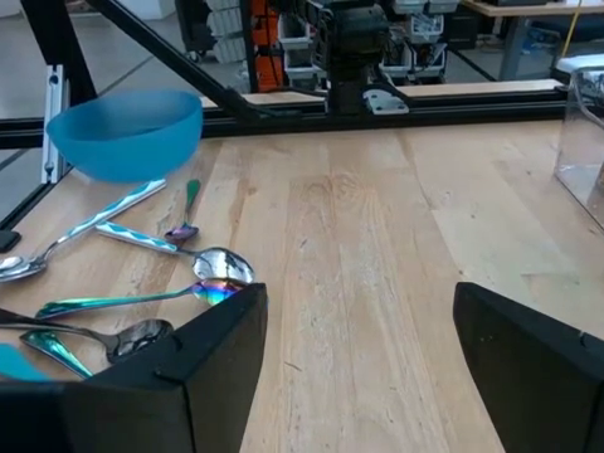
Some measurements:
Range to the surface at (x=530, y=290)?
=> 296mm.
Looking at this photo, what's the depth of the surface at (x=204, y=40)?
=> 3505mm.
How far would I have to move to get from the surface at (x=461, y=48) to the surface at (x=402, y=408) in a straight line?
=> 3949mm.
